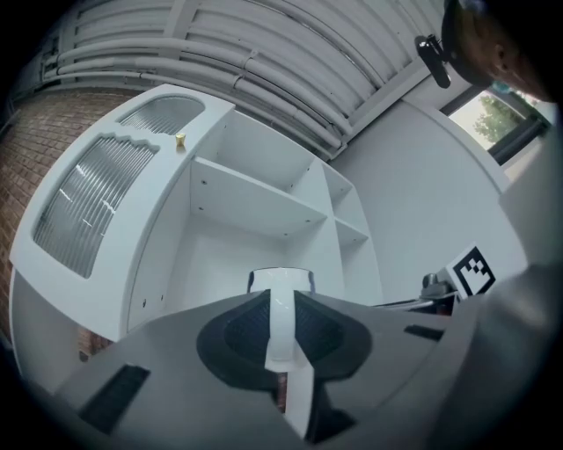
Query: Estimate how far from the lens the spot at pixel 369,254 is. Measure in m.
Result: 0.503 m
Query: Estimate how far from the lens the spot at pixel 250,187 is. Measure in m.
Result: 0.299 m
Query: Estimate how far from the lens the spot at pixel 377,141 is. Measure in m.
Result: 0.927 m
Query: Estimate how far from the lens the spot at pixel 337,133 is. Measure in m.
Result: 1.117 m
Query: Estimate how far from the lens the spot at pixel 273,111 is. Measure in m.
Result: 0.902 m
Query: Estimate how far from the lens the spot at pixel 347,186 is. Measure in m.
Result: 0.678 m
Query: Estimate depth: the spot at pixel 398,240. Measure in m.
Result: 0.663 m
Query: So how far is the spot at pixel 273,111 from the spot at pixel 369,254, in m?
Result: 1.230 m
